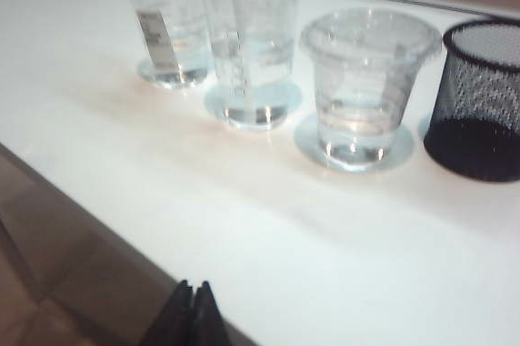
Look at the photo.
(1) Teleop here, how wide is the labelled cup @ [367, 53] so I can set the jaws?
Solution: 7.8 cm.
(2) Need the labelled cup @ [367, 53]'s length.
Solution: 11.3 cm.
